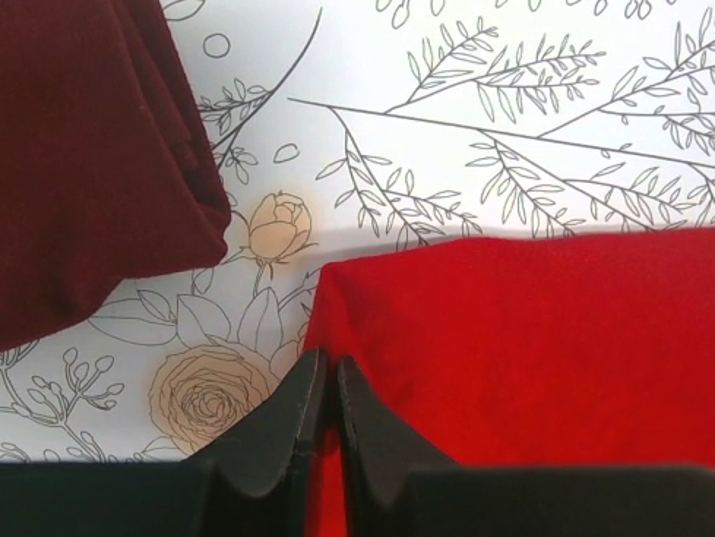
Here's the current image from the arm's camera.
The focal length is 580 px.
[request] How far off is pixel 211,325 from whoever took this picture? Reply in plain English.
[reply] The depth of pixel 211,325 is 160 millimeters.
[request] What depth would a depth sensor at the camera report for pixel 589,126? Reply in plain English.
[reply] Seen from the camera, pixel 589,126 lies at a depth of 151 millimeters.
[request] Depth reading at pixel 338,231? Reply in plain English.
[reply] Pixel 338,231 is at a depth of 155 millimeters.
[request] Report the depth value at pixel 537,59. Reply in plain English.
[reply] Relative to the camera, pixel 537,59 sits at a depth of 146 millimeters.
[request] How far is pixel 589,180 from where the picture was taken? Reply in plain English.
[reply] The depth of pixel 589,180 is 155 millimeters.
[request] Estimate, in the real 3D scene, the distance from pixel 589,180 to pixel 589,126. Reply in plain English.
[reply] Pixel 589,180 and pixel 589,126 are 14 millimeters apart.
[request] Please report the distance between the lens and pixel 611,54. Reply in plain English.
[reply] The distance between the lens and pixel 611,54 is 147 millimeters.
